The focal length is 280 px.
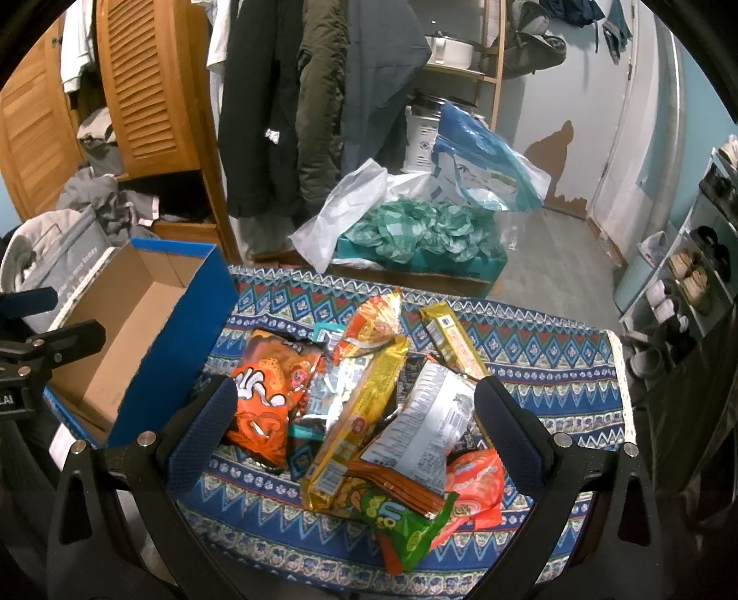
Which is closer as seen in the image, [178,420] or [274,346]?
[178,420]

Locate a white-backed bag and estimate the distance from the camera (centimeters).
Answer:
[425,420], 22.1 centimeters

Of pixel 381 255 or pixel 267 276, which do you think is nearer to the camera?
pixel 267 276

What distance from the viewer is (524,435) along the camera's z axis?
0.066 metres

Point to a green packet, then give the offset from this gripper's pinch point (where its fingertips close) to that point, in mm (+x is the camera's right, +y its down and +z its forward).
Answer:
(406, 526), offset (39, 150, 46)

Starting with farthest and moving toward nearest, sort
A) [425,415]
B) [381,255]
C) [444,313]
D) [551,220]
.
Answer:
[551,220] > [381,255] > [444,313] > [425,415]

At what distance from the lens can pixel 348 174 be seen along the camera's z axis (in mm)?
517

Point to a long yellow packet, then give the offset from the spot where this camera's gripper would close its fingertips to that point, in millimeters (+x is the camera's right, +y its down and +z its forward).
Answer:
(360,411), offset (2, 80, 149)

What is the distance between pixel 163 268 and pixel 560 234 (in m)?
1.693

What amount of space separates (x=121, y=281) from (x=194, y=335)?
0.751 feet

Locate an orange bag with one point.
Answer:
[268,397]

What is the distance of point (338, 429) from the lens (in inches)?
10.54

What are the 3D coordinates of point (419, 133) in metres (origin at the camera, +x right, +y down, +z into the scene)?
(0.155, -0.415, 0.619)

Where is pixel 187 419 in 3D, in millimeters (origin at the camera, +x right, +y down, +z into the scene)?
(-52, 37, 70)

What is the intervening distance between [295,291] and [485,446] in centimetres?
34.4

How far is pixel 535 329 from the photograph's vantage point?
1.249ft

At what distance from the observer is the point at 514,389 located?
339 millimetres

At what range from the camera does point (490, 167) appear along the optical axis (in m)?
0.402

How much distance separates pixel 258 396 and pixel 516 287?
101.9cm

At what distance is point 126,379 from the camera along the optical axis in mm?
328

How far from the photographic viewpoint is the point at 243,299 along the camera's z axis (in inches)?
17.19
